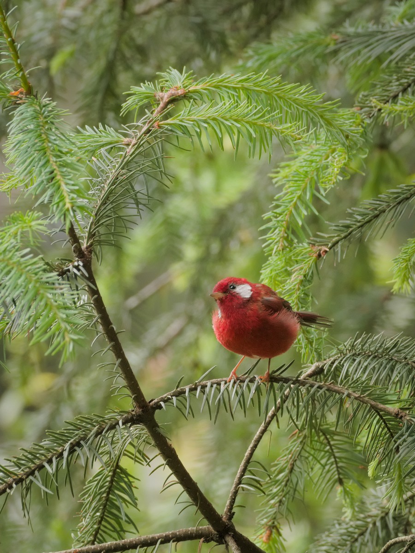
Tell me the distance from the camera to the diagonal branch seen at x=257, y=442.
62.9 centimetres
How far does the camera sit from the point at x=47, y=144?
56.0 centimetres
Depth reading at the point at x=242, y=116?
62.5 centimetres
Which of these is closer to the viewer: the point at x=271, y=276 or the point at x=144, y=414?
the point at x=144, y=414
